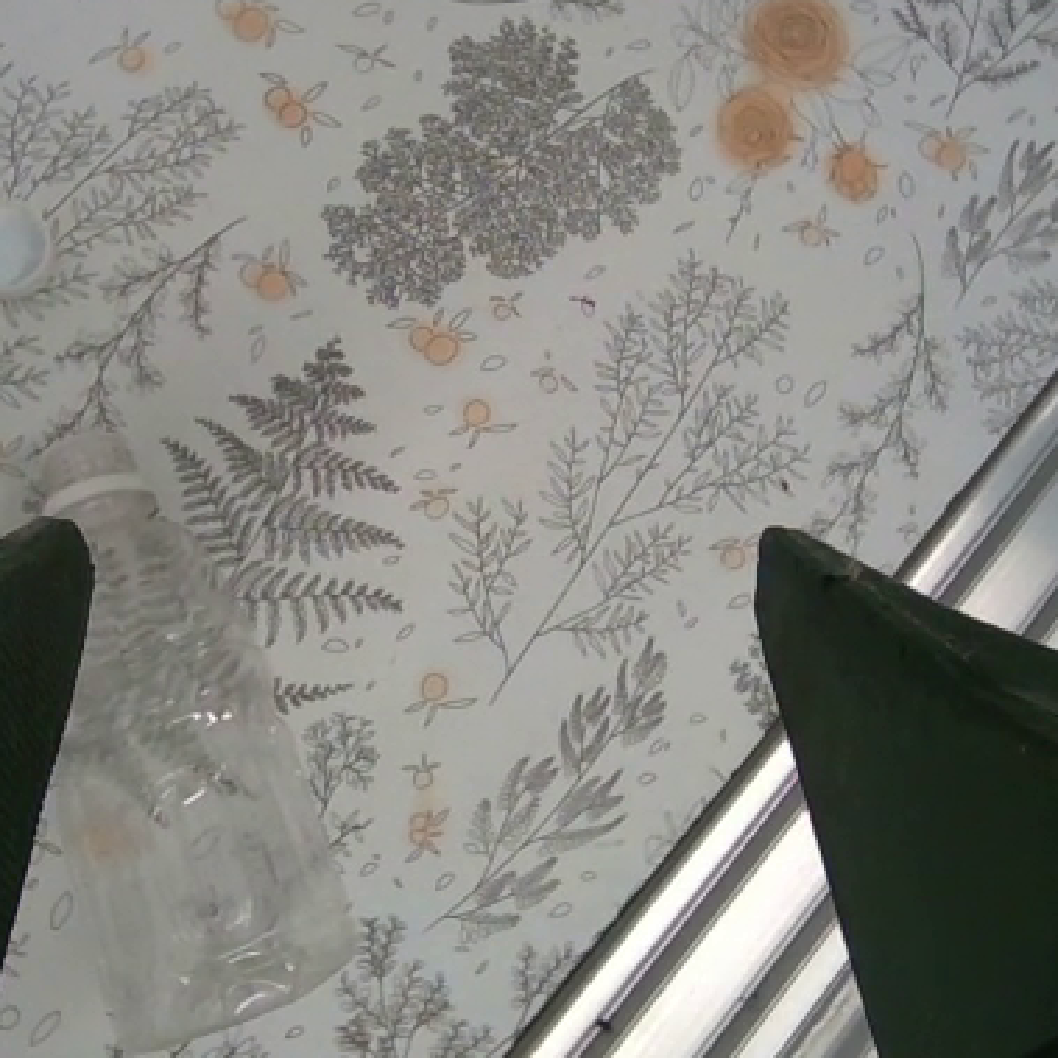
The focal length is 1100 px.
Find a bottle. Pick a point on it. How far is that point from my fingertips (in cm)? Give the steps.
Where the fingertips would meet: at (417, 545), depth ≈ 14.9 cm
Bottle: at (182, 771), depth ≈ 33.1 cm
Ahead = object depth - fingertip depth = 33.1 - 14.9 = 18.2 cm
Right of the fingertips ≈ -7.0 cm
Down from the fingertips ≈ 9.2 cm
Total distance = sqrt(ahead^2 + right^2 + down^2) = sqrt(18.2^2 + (-7.0)^2 + 9.2^2) = 21.6 cm
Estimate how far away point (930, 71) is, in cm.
40.2
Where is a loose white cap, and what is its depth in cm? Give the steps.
Location: (1, 247)
Edge pixels: (0, 205), (0, 297)
Apparent span = 297 - 205 = 92 px
Actual span ≈ 3.1 cm
Depth = focal length * actual span / apparent span = 1100 * 3.1 / 92 = 37.1 cm
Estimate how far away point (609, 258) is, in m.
0.376
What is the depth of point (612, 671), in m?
0.349
